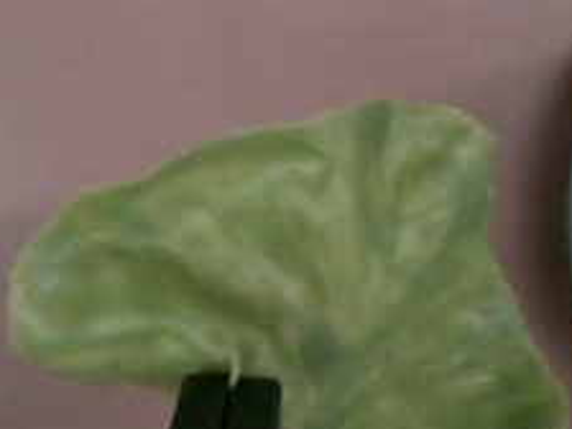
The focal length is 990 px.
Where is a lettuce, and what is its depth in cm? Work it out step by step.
Position in the image: (315, 256)
Opposite edges: (10, 291), (527, 331)
Size in the image = sqrt((527 - 10)**2 + (331 - 291)**2) = 519 px
Actual size ~ 8.4 cm
Depth = focal length * actual size / size in the image = 990 * 8.4 / 519 = 16.0 cm
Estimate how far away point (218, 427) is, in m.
0.144
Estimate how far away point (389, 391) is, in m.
0.160
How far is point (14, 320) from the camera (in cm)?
15.8
